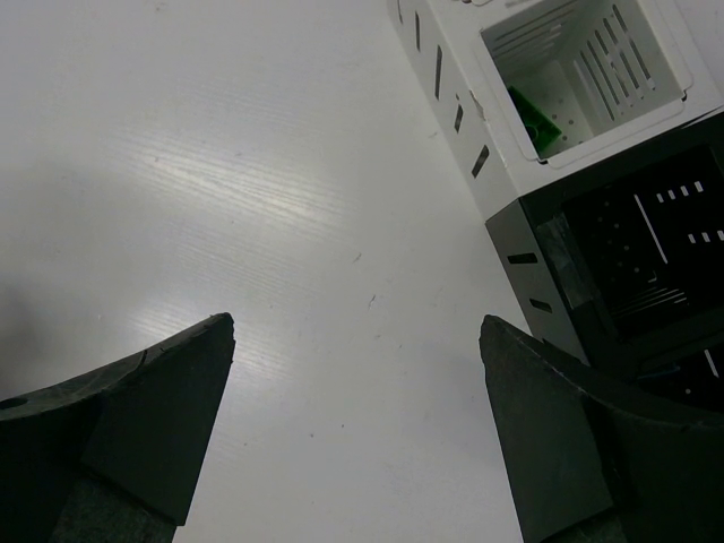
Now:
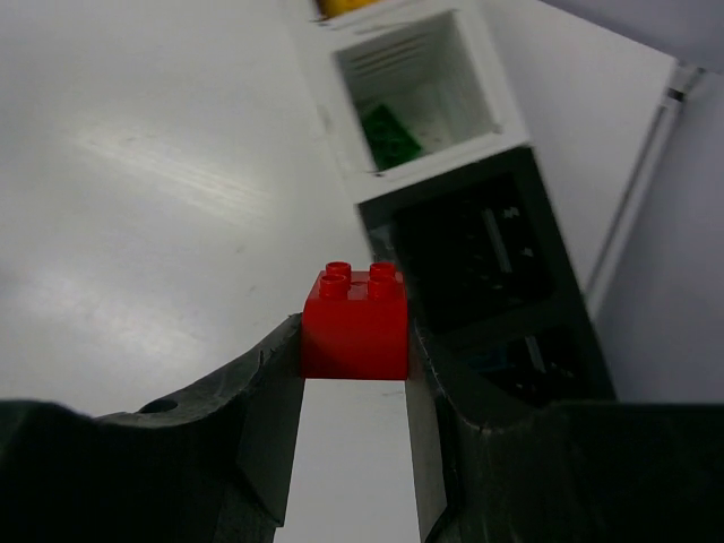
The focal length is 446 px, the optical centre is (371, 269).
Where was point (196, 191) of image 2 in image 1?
[309, 201]
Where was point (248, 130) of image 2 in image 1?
[358, 133]
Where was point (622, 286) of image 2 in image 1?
out of view
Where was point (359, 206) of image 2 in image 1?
[520, 199]
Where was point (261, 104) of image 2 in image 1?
[370, 104]
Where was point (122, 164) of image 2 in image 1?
[234, 180]
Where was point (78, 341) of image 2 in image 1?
hidden
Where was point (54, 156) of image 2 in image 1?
[169, 178]
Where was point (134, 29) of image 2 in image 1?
[237, 43]
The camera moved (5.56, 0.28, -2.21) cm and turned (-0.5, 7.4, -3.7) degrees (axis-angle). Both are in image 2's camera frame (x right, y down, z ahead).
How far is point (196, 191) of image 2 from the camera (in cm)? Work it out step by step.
In image 1: (309, 201)
Lens distortion: small
Corrected for the turn = (309, 201) rotated by (0.5, -7.4, 3.7) degrees = (254, 189)
Disparity in x = 254 - 196 = 58 px
Pixels from centre = 254 - 371 = -117 px
Depth = (focal length * move right - pixels from centre * move ahead) / disparity = (446 * 5.56 - (-117) * (-2.21)) / 58 = (2479.76 - 258.57) / 58 = 2221.19 / 58 = 38.3 cm
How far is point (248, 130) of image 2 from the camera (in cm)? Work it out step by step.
In image 1: (358, 133)
Lens distortion: small
Corrected for the turn = (358, 133) rotated by (0.5, -7.4, 3.7) degrees = (309, 125)
Disparity in x = 309 - 248 = 61 px
Pixels from centre = 309 - 371 = -62 px
Depth = (focal length * move right - pixels from centre * move ahead) / disparity = (446 * 5.56 - (-62) * (-2.21)) / 61 = (2479.76 - 137.02) / 61 = 2342.74 / 61 = 38.4 cm
